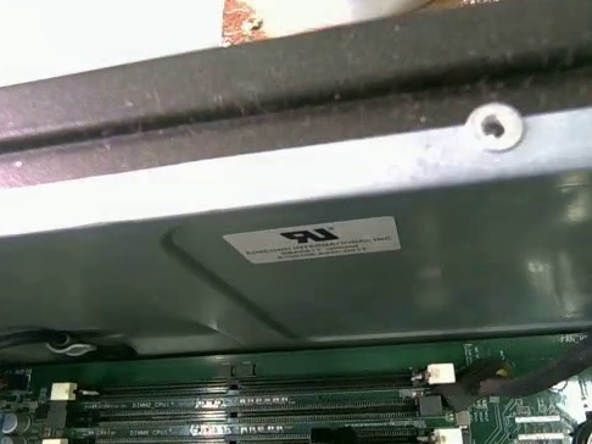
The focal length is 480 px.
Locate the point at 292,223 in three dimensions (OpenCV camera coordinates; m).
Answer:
(0.000, 0.000, 0.078)

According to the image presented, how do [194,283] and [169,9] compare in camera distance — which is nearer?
[194,283]

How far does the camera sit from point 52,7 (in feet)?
1.047

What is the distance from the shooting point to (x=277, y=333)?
0.544 ft

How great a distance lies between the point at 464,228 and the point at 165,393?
0.485 feet

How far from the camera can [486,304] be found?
133mm

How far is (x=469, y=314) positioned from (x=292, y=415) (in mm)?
75

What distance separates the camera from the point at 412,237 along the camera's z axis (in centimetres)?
8.4

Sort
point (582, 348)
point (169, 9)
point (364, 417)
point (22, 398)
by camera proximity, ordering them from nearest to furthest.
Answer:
point (582, 348) → point (364, 417) → point (22, 398) → point (169, 9)

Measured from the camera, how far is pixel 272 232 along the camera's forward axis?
8.1 centimetres

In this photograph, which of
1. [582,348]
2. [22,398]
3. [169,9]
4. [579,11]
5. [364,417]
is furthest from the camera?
[169,9]

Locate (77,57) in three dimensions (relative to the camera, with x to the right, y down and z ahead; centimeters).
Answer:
(-13.0, -9.7, 29.6)

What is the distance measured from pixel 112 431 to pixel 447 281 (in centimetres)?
14.4

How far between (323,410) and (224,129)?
0.479 ft

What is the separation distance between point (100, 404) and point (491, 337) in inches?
5.94

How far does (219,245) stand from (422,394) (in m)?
0.105

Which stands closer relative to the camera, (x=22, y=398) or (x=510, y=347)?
(x=510, y=347)

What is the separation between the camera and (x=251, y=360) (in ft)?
0.607

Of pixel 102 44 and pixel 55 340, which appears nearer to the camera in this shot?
pixel 55 340

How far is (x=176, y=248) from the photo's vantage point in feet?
0.288

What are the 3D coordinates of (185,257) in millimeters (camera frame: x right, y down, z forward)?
(-21, 7, 93)

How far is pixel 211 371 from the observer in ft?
0.613

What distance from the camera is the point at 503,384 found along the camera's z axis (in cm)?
12.8
